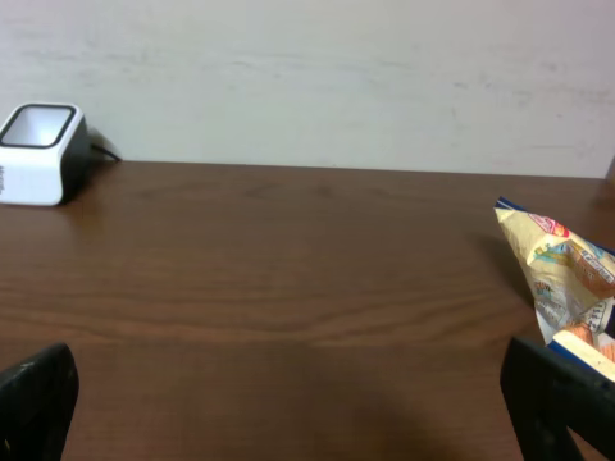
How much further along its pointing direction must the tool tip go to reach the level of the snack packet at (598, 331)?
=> 5.2 in
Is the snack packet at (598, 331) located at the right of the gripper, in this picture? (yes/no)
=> Yes
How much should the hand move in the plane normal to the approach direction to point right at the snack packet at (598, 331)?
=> 7.6 in right / 3.6 in down
